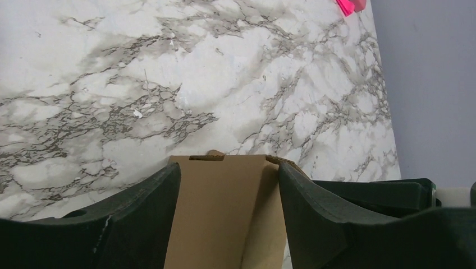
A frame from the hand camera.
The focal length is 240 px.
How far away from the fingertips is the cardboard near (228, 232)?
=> 38 mm
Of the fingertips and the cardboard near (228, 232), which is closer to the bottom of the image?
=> the cardboard near (228, 232)
